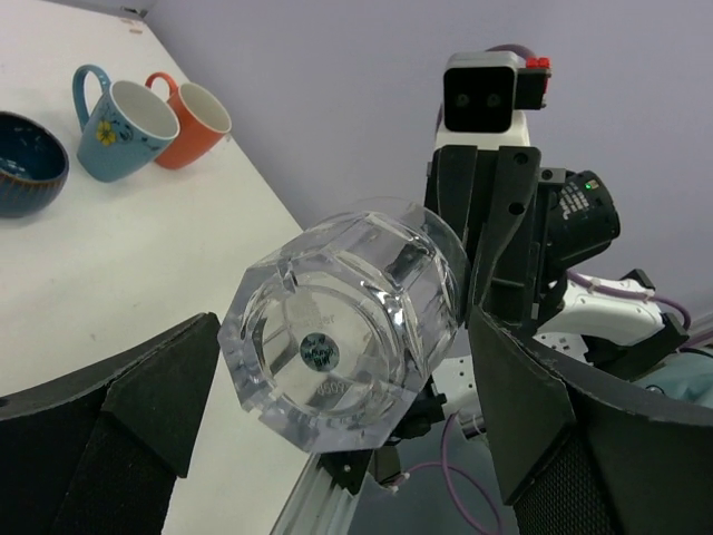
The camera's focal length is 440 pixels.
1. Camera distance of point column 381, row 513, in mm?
600
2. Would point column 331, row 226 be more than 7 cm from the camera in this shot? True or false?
true
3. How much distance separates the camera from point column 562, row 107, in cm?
67.9
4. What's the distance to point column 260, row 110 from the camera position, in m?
0.818
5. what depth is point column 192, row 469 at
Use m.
0.418
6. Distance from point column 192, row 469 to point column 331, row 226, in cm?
37.2
